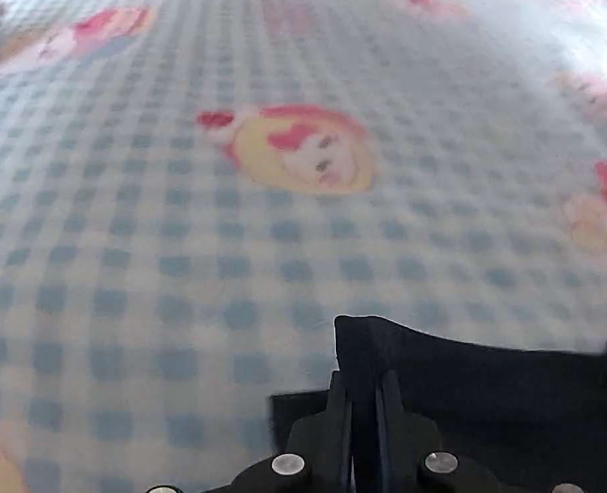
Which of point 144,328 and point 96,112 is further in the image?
point 96,112

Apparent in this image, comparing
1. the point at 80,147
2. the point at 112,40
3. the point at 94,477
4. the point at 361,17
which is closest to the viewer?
the point at 94,477

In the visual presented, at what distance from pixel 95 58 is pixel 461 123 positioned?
0.37 m

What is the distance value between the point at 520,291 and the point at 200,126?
24.1 centimetres

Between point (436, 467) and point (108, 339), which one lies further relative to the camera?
point (108, 339)

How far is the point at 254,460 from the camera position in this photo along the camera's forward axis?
0.14 metres

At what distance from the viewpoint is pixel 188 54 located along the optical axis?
0.38 metres

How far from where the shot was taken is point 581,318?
8.00 inches

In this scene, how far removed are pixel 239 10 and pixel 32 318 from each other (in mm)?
490

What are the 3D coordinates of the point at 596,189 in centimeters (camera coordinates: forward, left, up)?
(31.8, -27.6, 6.1)

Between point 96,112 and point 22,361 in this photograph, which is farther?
point 96,112

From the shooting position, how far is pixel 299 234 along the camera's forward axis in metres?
0.22

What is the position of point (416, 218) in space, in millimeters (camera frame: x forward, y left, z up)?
(243, -69, 17)

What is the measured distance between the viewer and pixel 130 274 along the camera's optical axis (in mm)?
187

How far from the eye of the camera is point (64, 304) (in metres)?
0.17

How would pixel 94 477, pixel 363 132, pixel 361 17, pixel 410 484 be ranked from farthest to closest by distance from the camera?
pixel 361 17 → pixel 363 132 → pixel 94 477 → pixel 410 484

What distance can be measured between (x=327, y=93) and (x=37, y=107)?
0.26 m

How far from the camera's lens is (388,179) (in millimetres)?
267

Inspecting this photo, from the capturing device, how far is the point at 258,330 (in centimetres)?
17.6

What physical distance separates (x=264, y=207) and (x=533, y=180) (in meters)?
0.23

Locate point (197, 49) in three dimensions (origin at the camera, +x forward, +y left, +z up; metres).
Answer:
(0.387, 0.116, 0.206)

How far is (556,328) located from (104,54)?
0.47 metres

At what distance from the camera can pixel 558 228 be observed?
264 millimetres
